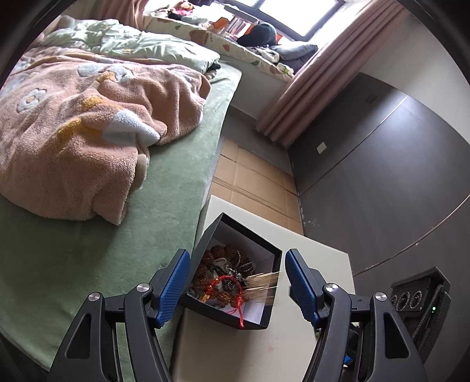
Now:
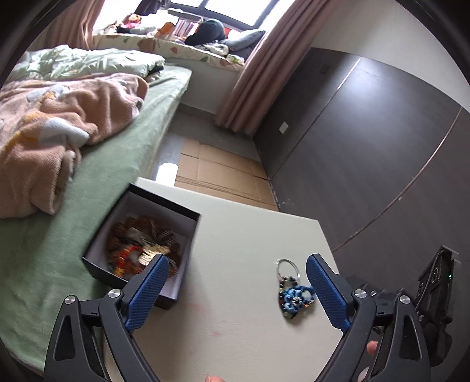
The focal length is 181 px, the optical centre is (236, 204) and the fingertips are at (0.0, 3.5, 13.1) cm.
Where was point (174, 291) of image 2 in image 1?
[254, 316]
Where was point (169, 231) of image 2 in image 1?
[249, 261]
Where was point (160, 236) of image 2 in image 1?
[242, 265]
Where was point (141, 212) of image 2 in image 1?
[227, 241]
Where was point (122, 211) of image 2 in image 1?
[211, 239]
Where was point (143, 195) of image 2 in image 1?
[230, 224]
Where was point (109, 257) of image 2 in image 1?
[197, 284]
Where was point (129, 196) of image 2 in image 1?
[219, 225]
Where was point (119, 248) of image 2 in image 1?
[205, 275]
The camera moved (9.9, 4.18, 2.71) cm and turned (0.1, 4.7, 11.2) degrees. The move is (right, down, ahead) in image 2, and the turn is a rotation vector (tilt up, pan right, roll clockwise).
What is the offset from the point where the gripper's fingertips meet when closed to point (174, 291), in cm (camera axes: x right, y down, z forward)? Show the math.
Same point in image 1: (254, 316)
Lens distortion: too large to triangulate
Depth ≈ 18.6 cm
Right of the camera ≈ -7.3 cm
Down from the camera ≈ 10.2 cm
Offset = (right, down, depth) - fingertips = (-7.3, 10.2, 18.6) - (0.0, 3.5, 13.1) = (-7.3, 6.7, 5.5) cm
Between the fingers? no
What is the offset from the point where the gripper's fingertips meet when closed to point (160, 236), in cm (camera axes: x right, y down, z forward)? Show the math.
Same point in image 1: (242, 265)
Lens distortion: too large to triangulate
Depth ≈ 20.7 cm
Right of the camera ≈ -9.4 cm
Down from the camera ≈ 4.0 cm
Offset = (right, down, depth) - fingertips = (-9.4, 4.0, 20.7) - (0.0, 3.5, 13.1) = (-9.4, 0.5, 7.6) cm
Between the fingers? no
